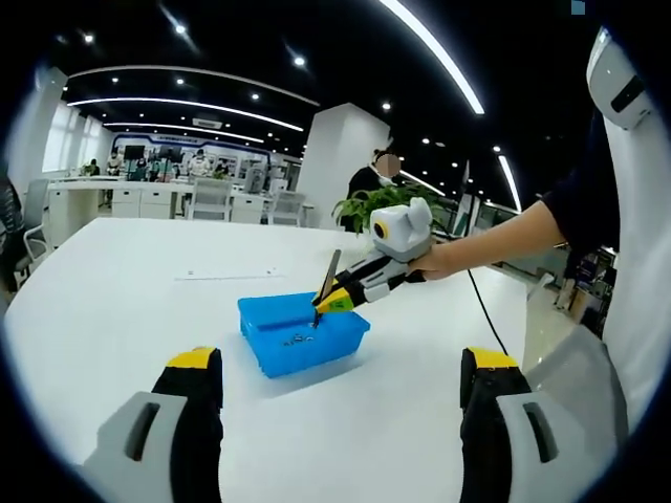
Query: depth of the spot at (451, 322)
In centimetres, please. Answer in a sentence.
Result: The distance between the lens and the spot at (451, 322) is 47.9 cm.
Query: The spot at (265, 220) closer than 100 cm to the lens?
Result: no
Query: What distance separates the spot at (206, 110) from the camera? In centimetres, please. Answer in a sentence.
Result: The range from the camera to the spot at (206, 110) is 381.5 cm.
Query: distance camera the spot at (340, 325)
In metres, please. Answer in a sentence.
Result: In camera coordinates, the spot at (340, 325) has a depth of 0.353 m.
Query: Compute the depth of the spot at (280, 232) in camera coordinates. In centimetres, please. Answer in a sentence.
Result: Along the camera's viewing axis, the spot at (280, 232) is 101.3 cm out.
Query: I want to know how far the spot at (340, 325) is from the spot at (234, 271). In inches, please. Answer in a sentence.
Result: The direct distance between the spot at (340, 325) and the spot at (234, 271) works out to 11.5 in.
